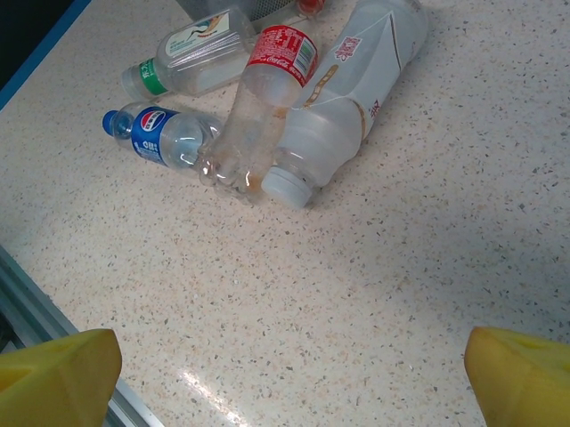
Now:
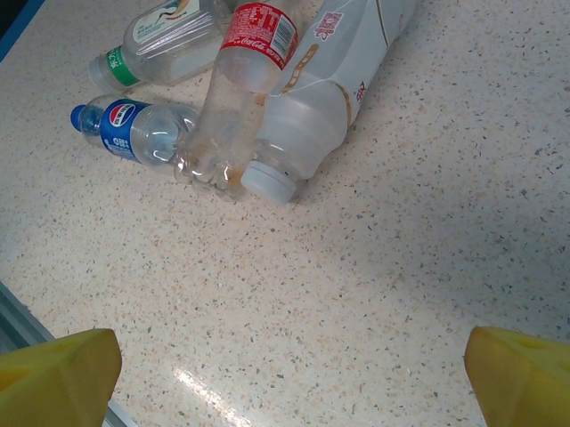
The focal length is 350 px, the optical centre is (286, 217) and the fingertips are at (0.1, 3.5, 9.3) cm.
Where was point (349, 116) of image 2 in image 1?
[363, 131]
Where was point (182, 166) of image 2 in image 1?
[206, 170]
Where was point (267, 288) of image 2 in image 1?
[280, 286]
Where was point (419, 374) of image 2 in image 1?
[421, 370]
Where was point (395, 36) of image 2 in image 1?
[408, 60]
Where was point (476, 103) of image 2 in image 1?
[480, 124]
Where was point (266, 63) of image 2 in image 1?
[288, 80]
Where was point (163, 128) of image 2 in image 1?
[190, 134]
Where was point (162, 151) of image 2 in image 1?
[188, 155]
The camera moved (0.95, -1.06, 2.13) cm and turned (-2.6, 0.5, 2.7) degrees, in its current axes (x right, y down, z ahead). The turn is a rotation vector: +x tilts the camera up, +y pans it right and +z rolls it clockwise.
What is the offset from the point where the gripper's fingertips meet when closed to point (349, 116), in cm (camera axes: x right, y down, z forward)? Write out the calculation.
Match in image 1: (363, 131)
Lens distortion: small
With the camera's turn undone = (363, 131) rotated by (2.6, -0.5, -2.7) degrees = (356, 111)
Parallax in x = 356 - 349 = 7 px, too small to triangulate
Depth ≈ 25.7 cm
Right of the camera = (x - centre x) * depth / focal length = (349 - 286) * 25.7 / 350 = 4.6 cm
Down from the camera = (y - centre y) * depth / focal length = (116 - 217) * 25.7 / 350 = -7.4 cm
Offset = (right, down, depth) - fingertips = (4.6, -7.4, 25.7) - (0.1, 3.5, 9.3) = (4.5, -10.9, 16.4) cm
Between the fingers? no
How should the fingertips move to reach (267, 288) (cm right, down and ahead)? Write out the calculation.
Match in image 1: (280, 286)
Lens distortion: small
With the camera's turn undone = (280, 286) rotated by (2.6, -0.5, -2.7) degrees = (280, 270)
Parallax in y = 270 - 288 = -18 px
Pixels from centre = 270 - 217 = 53 px
Depth = (focal length * move down - pixels from centre * move ahead) / parallax = (350 * (-1.06) - 53 * 2.13) / (-18) = (-371 - 112.89) / (-18) = -483.89 / (-18) = 26.9 cm
Right of the camera = (x - centre x) * depth / focal length = (267 - 286) * 26.9 / 350 = -1.5 cm
Down from the camera = (y - centre y) * depth / focal length = (288 - 217) * 26.9 / 350 = 5.5 cm
Offset = (right, down, depth) - fingertips = (-1.5, 5.5, 26.9) - (0.1, 3.5, 9.3) = (-1.6, 2.0, 17.6) cm
Between the fingers? no
